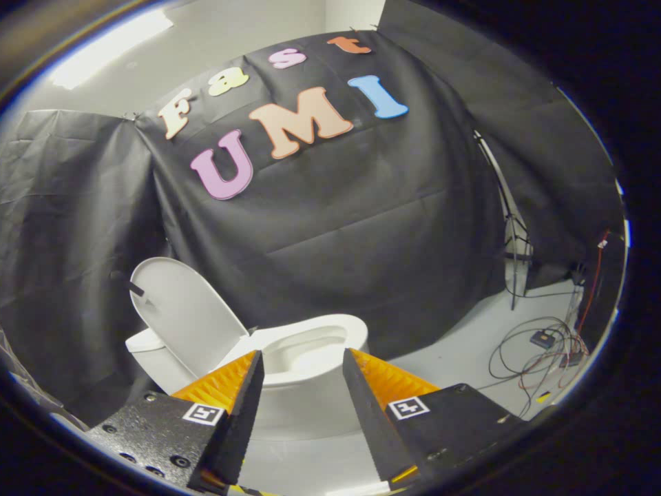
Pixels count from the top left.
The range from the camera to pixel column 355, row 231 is 733 millimetres.
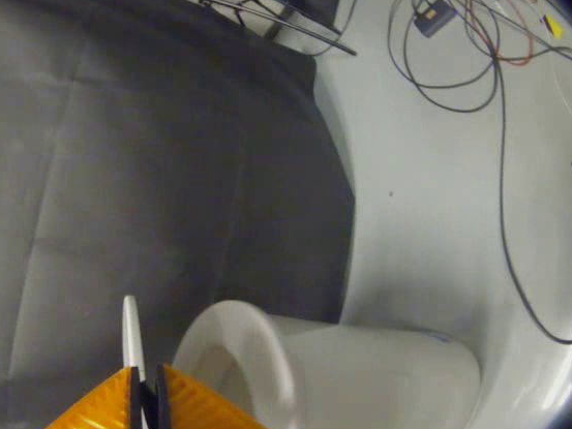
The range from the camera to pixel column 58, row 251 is 421 millimetres.
